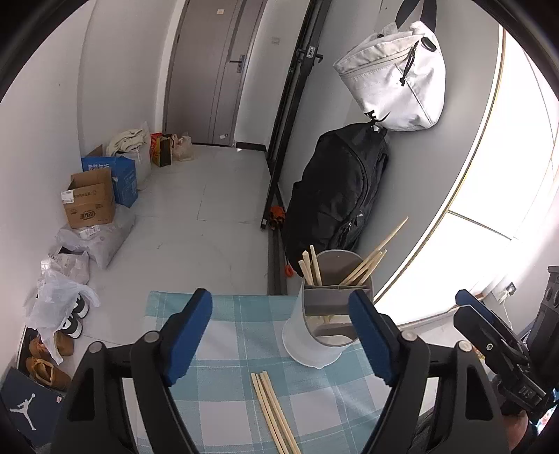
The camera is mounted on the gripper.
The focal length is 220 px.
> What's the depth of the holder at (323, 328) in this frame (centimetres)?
27.8
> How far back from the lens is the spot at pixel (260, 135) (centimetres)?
229.2
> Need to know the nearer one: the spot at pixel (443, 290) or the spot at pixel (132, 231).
spot at pixel (443, 290)
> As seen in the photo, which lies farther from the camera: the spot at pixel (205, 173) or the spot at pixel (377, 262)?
spot at pixel (205, 173)
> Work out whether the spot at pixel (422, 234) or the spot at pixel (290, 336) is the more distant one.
spot at pixel (422, 234)
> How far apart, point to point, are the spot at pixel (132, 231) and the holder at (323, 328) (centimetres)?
115.8
